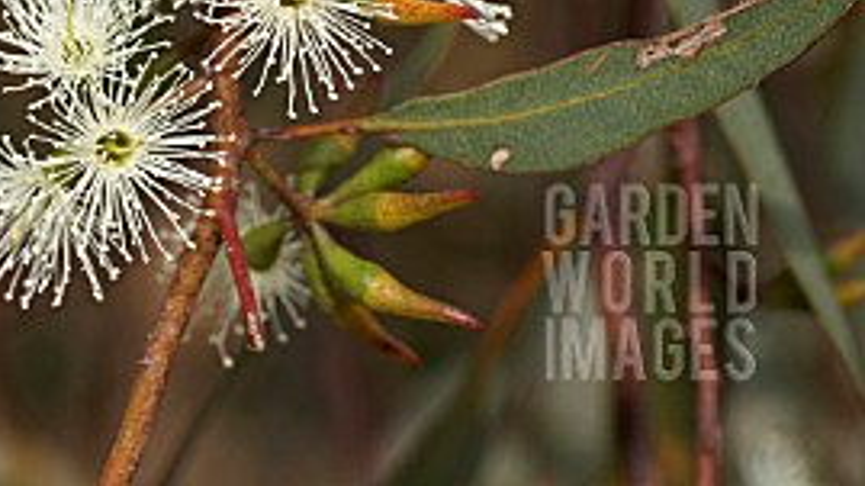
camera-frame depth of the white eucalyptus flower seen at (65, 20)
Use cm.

28.3cm

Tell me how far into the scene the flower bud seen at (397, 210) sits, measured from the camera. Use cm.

28.7cm

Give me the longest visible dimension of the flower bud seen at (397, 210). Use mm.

12mm

